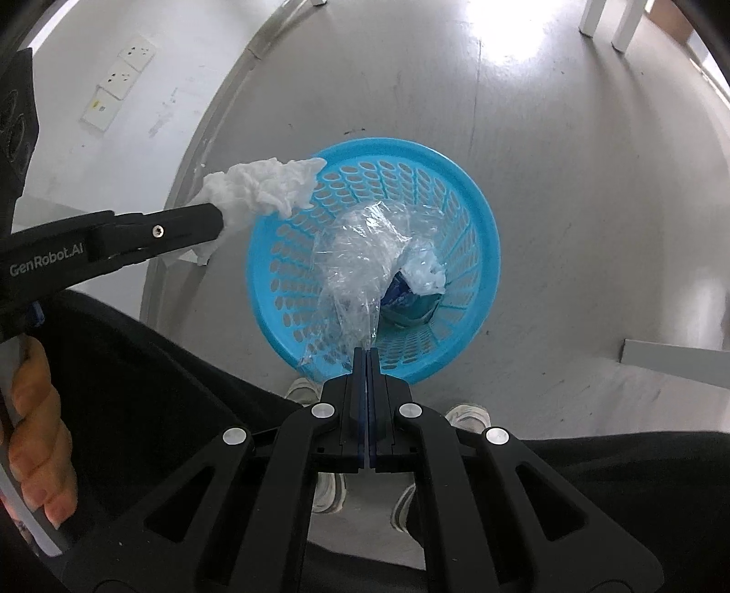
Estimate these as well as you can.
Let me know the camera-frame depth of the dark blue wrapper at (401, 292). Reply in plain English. Relative to the camera, the dark blue wrapper at (401, 292) sits at a depth of 430 mm.
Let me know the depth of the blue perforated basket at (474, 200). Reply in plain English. Relative to the camera, the blue perforated basket at (474, 200) sits at a depth of 245 mm.
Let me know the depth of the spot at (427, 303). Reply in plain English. Relative to the camera, the spot at (427, 303) sits at a depth of 434 mm.
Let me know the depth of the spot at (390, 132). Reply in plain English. Relative to the camera, the spot at (390, 132) sits at a depth of 528 mm.
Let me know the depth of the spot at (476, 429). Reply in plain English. Relative to the camera, the spot at (476, 429) sits at a depth of 391 mm.
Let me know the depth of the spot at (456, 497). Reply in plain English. Relative to the camera, the spot at (456, 497) sits at a depth of 45 mm.
